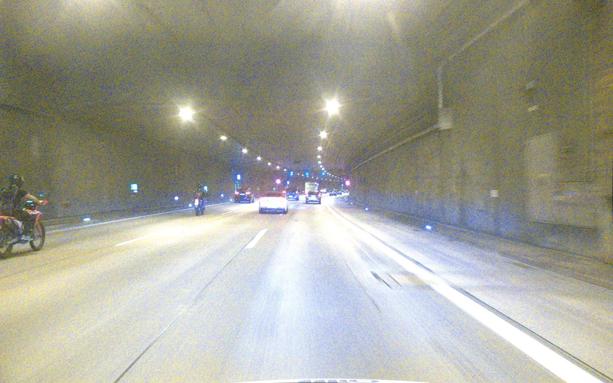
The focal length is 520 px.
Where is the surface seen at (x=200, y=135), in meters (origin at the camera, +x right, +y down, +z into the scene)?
(-7.43, -3.35, 34.31)

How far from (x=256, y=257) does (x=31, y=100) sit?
42.9 ft

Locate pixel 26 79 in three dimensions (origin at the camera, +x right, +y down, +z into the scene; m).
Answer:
(-10.61, -3.86, 19.19)

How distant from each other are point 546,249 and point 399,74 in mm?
10863

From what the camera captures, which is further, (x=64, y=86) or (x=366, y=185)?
(x=366, y=185)

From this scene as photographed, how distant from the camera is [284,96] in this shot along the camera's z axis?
21371 mm

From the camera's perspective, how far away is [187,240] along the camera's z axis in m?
15.0

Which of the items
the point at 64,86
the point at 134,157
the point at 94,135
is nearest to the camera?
the point at 64,86

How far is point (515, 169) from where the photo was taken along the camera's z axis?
569 inches

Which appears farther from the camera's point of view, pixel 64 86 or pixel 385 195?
pixel 385 195

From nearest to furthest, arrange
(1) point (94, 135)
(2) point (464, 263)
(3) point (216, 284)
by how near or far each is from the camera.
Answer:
(3) point (216, 284) < (2) point (464, 263) < (1) point (94, 135)

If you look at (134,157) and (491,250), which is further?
(134,157)

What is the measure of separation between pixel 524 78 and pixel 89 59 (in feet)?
55.2

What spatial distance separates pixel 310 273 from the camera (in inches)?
378

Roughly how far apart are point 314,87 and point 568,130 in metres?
11.7

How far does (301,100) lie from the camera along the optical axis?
70.7 feet

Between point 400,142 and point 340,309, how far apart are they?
77.6 ft

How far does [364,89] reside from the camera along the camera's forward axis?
70.2 ft

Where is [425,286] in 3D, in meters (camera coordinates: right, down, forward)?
(1.86, 1.53, 8.40)

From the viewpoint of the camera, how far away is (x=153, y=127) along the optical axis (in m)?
29.5

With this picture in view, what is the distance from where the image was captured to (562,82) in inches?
464

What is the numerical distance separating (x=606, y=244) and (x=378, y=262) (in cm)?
450

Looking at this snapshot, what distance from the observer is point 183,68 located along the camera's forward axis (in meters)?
21.3
